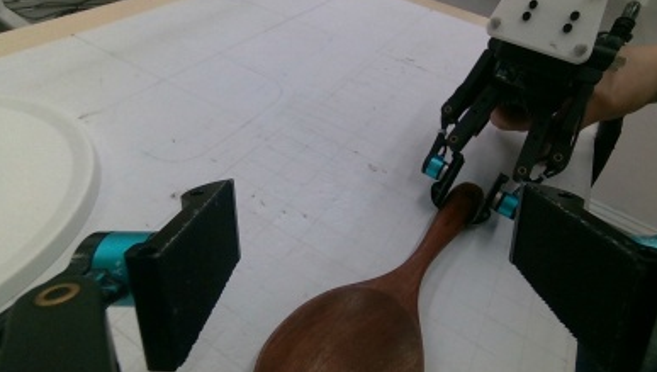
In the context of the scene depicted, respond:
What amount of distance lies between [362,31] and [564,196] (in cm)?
43.2

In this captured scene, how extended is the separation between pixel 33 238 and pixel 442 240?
0.240m

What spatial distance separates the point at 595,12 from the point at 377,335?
194mm

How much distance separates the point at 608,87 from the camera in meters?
0.258

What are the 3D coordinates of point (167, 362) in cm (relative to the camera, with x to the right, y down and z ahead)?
(-3.1, 3.4, 7.1)

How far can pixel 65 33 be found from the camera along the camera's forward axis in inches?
15.14

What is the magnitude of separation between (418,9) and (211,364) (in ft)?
1.810

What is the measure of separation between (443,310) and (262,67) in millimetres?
289

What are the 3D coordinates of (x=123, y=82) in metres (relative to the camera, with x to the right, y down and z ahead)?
(-0.185, -0.093, 0.335)

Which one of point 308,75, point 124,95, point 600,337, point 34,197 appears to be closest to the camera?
point 600,337

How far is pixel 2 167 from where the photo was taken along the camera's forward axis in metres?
0.241

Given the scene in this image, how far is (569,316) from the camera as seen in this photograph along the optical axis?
0.077 meters

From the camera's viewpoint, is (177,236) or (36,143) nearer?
(177,236)

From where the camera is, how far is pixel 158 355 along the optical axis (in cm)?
7.1

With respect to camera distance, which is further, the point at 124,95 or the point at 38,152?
the point at 124,95

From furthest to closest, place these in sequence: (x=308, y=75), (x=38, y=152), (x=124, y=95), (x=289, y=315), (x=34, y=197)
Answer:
(x=308, y=75), (x=124, y=95), (x=38, y=152), (x=34, y=197), (x=289, y=315)

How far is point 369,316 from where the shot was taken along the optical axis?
0.631 feet

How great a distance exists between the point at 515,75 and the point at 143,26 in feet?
1.271

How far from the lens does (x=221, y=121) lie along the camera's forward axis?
31.2cm

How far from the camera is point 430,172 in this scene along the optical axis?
26.3cm

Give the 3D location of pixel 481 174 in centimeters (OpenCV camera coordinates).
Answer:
(12.8, -1.0, 30.4)

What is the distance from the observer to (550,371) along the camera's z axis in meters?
0.197
